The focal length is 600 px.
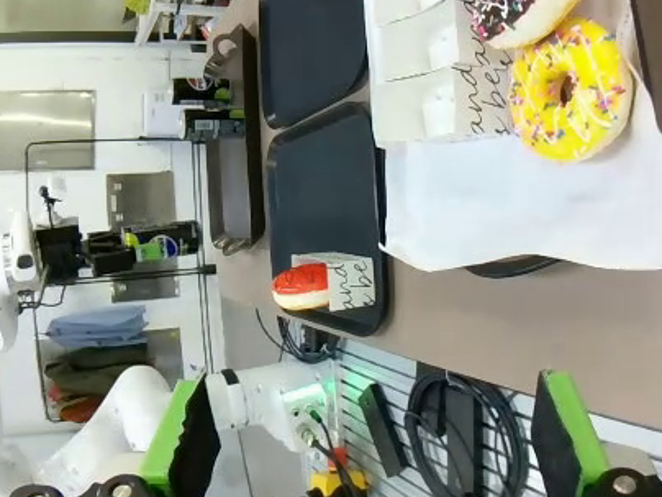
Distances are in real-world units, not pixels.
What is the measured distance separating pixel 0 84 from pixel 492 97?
13.889 ft

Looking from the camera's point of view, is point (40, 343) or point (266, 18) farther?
point (40, 343)

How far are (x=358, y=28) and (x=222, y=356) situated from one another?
3714 mm

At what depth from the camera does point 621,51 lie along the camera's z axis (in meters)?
0.285

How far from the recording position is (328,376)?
41.13 inches

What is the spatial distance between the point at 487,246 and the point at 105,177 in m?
3.874

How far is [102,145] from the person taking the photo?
3.872 m

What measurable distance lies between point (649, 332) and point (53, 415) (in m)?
4.095

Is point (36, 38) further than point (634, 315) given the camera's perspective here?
Yes

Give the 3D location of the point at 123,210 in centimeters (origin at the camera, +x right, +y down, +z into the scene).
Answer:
(-141.2, -25.0, 390.2)

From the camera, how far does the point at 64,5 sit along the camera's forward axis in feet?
12.746

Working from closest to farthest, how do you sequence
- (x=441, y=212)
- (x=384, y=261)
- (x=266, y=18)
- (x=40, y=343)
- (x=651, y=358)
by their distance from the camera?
(x=651, y=358) → (x=441, y=212) → (x=384, y=261) → (x=266, y=18) → (x=40, y=343)

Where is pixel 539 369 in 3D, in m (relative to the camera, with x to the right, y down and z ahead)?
(0.152, 0.089, 0.413)

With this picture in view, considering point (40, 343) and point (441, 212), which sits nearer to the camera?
point (441, 212)

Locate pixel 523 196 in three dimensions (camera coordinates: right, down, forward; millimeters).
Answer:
(127, -34, 381)

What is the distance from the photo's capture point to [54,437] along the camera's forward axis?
12.008ft

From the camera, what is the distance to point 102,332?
382.1 cm

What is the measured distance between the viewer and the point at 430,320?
1.782ft

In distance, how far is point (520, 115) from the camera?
346mm

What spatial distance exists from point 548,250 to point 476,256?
6.5cm

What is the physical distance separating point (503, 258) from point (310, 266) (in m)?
0.276

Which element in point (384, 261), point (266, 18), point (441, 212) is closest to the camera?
point (441, 212)

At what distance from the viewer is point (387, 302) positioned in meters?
0.606
